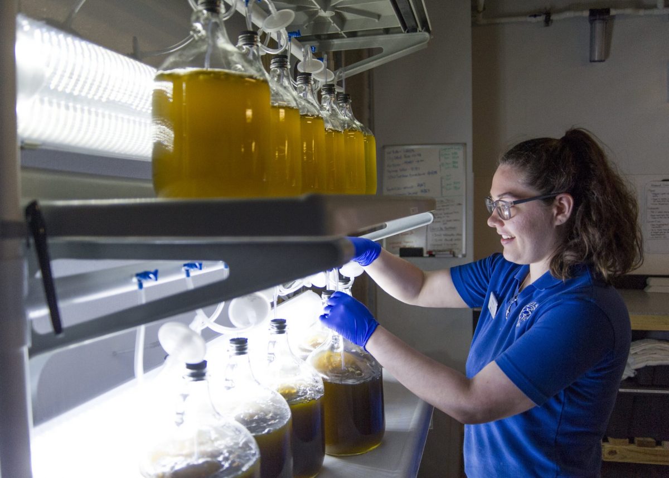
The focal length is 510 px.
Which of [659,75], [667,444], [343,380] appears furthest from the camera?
[659,75]

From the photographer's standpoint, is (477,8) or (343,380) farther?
(477,8)

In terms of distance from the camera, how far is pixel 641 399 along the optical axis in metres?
2.83

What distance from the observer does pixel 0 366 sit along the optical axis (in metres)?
0.54

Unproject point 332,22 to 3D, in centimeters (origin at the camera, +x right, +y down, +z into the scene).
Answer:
(-1, -61, 144)

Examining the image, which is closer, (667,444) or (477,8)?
(667,444)

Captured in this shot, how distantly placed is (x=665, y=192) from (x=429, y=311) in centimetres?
183

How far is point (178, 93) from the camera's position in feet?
2.03

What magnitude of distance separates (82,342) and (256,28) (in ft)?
4.08

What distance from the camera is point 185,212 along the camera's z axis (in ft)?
1.52

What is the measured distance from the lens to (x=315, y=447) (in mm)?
1021

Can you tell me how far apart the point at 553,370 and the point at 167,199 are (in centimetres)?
106

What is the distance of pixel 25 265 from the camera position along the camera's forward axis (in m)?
0.56

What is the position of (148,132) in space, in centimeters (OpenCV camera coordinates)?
(-30, -17, 82)

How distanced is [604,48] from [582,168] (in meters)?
2.46

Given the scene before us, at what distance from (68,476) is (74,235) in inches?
19.2

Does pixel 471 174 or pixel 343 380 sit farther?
pixel 471 174

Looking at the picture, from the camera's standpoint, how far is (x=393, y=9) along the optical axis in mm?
1416

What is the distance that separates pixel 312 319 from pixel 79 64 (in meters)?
0.92

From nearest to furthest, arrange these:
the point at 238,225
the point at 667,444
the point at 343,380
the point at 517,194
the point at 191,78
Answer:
the point at 238,225 → the point at 191,78 → the point at 343,380 → the point at 517,194 → the point at 667,444

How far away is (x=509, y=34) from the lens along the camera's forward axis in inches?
141

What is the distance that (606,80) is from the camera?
3.50 metres

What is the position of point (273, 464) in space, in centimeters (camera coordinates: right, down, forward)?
(-10, 38, 86)
